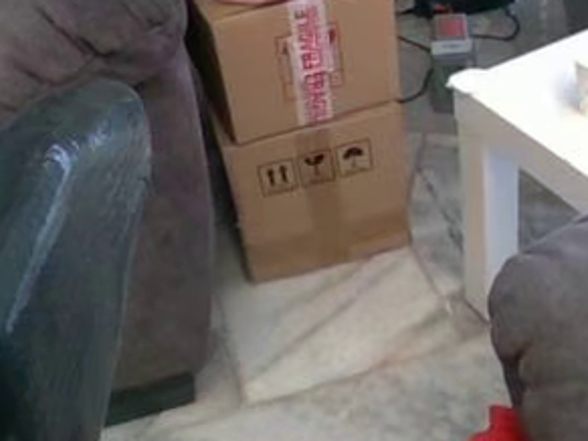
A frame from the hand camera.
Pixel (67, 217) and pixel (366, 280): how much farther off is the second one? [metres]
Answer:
1.116 metres
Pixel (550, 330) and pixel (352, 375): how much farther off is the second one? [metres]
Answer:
0.694 metres
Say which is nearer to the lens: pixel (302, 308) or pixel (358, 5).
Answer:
Pixel (358, 5)
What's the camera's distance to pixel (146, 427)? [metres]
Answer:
1.055 metres
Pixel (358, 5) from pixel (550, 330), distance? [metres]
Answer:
0.687 metres
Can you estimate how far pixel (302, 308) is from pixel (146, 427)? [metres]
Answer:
0.262 metres
